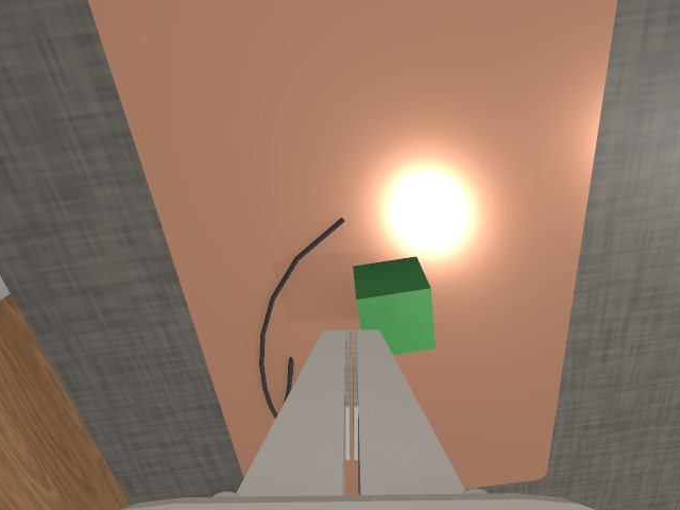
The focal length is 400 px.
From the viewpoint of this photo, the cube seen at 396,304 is twenty-one centimetres away.
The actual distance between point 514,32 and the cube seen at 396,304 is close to fifteen centimetres.
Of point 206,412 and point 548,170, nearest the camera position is point 548,170.
